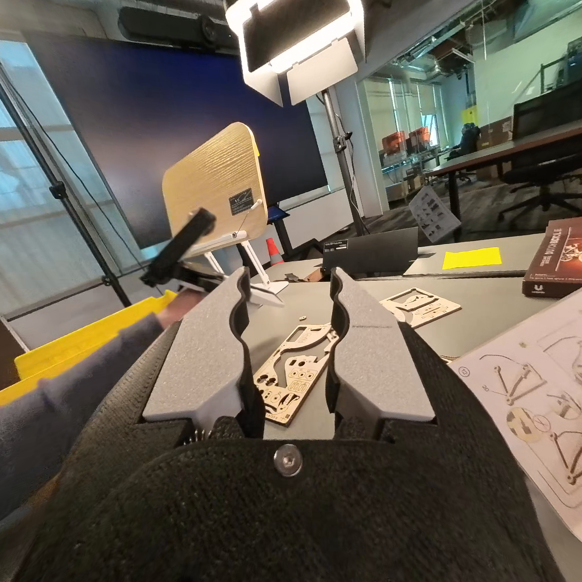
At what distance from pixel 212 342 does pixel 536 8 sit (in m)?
7.108

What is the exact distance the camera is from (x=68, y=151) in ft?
7.253

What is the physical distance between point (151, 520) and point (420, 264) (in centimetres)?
51.8

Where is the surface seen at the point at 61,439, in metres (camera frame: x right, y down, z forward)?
(-0.232, 0.149, 0.247)

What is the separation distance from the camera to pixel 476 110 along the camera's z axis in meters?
4.942

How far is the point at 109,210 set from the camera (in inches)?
95.45

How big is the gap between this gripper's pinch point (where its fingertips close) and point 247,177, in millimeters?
430

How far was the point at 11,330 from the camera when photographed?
6.400 ft

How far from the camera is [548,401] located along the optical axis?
0.145m

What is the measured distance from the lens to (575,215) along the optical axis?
1931 mm

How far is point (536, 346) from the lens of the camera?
0.522 feet

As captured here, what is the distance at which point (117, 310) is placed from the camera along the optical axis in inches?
95.50

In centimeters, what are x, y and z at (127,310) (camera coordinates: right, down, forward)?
(-34.3, 4.1, 51.2)

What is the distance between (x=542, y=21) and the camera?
3.903 metres

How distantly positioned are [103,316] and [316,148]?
2521 mm

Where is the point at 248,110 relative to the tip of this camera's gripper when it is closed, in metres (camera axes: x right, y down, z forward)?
(-0.295, -1.248, 1.550)

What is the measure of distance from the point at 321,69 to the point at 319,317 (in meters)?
0.628

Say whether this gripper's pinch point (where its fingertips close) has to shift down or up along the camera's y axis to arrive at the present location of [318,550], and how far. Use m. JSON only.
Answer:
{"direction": "down", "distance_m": 0.055}

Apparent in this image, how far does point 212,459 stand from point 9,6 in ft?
11.975

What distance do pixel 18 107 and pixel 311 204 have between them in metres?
3.443

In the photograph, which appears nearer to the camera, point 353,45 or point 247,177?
point 247,177

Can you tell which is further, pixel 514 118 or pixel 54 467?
pixel 514 118

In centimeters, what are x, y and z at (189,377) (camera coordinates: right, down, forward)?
(-3.0, 2.6, 7.2)

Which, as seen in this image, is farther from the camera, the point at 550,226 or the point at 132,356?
the point at 550,226

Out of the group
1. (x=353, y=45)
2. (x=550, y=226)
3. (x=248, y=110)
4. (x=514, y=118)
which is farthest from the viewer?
(x=514, y=118)

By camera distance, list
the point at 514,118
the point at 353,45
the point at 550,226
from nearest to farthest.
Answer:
the point at 550,226
the point at 353,45
the point at 514,118

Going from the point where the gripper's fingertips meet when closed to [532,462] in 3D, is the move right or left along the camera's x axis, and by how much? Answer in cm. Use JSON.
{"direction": "right", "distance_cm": 13.1}
